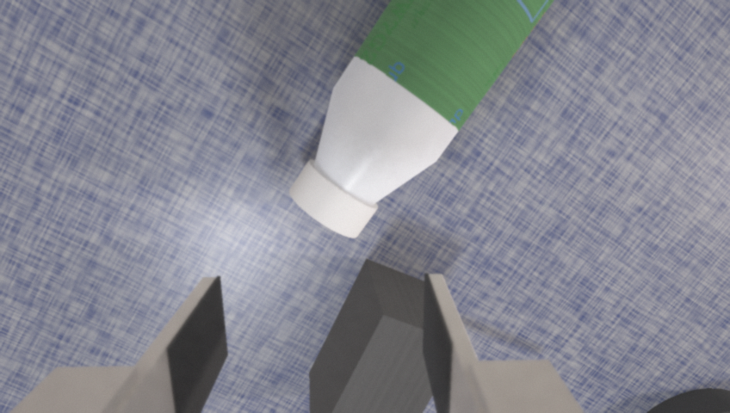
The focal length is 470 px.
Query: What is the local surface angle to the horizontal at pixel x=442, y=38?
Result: Roughly 14 deg
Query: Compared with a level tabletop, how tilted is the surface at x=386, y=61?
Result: Roughly 41 deg
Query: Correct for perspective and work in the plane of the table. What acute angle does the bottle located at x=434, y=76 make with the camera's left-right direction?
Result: Roughly 55 deg
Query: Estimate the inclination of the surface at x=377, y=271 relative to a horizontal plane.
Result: Roughly 90 deg
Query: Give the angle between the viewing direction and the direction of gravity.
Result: Roughly 19 deg
